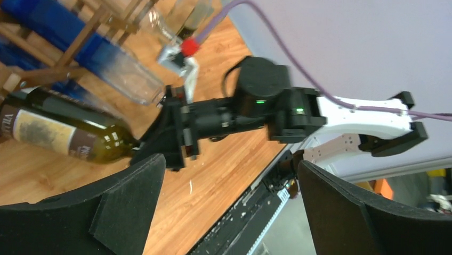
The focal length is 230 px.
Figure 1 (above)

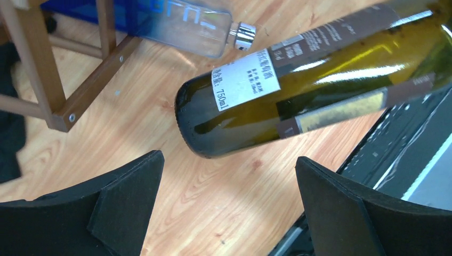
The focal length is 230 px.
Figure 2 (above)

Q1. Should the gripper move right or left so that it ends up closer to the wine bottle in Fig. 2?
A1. Right

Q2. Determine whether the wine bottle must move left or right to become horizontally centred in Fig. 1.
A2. Right

